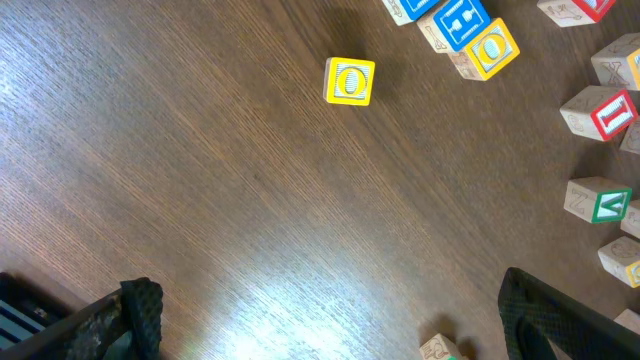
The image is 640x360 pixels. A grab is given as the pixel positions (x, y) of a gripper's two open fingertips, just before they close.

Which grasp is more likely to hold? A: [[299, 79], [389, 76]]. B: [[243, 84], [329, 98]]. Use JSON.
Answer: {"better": "A", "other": "finger_hits_object"}

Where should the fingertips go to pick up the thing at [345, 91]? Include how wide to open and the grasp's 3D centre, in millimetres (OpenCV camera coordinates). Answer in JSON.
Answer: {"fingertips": [[309, 78], [378, 83]], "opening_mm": 53, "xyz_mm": [19, -76, 246]}

